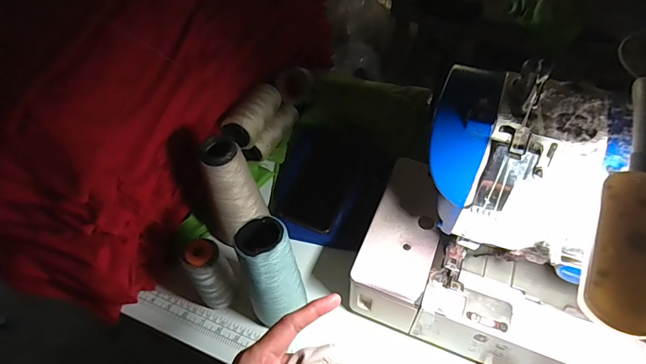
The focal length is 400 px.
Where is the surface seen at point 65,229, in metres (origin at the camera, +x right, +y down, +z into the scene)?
(-0.293, 0.054, 0.456)

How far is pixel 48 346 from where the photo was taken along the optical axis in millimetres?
1301

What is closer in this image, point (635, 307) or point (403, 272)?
point (635, 307)

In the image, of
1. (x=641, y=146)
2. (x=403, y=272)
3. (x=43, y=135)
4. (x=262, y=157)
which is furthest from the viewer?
(x=262, y=157)

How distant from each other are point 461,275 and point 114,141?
38.4cm

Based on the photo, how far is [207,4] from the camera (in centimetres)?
50.2

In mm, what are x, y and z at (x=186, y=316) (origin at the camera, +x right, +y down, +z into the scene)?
(-173, 170, 507)

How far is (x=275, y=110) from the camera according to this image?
63.6 centimetres

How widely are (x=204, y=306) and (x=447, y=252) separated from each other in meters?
0.307

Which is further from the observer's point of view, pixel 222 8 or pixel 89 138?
pixel 222 8

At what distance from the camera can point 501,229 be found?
34.3 centimetres

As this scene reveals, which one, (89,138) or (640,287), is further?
(89,138)

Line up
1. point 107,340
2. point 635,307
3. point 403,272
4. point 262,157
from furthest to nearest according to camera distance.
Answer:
point 107,340, point 262,157, point 403,272, point 635,307

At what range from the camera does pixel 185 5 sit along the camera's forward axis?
1.549 feet

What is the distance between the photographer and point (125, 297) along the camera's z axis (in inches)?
19.55

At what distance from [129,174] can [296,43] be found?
434 mm

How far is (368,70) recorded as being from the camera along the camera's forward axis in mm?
1767

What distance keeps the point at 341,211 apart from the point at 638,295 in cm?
40.5

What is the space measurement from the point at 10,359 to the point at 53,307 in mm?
178

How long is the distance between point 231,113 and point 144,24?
18.2 cm

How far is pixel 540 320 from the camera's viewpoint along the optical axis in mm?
388

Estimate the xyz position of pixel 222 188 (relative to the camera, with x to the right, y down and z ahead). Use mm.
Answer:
(-117, 8, 465)

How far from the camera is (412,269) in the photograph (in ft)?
1.398
